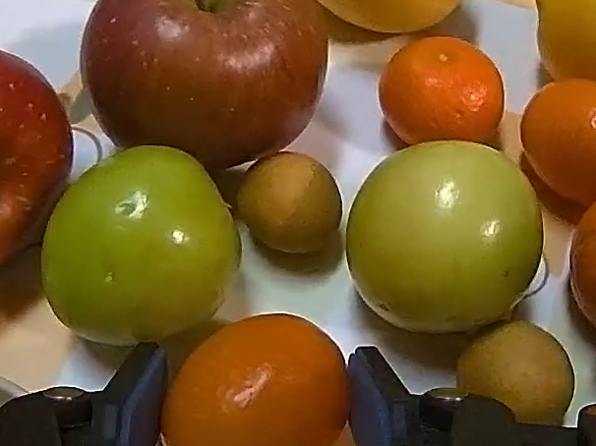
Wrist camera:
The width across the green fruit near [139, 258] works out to 4.6 cm.
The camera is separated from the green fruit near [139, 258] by 15.8 cm.
